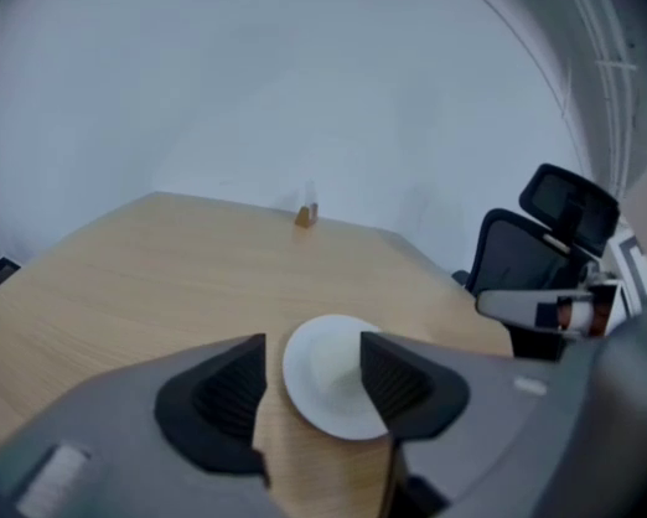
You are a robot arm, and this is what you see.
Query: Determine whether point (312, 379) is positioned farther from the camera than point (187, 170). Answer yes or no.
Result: No
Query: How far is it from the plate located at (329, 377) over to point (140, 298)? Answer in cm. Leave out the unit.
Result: 25.6
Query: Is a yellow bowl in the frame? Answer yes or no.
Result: No
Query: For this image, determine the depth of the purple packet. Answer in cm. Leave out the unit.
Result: Not in view
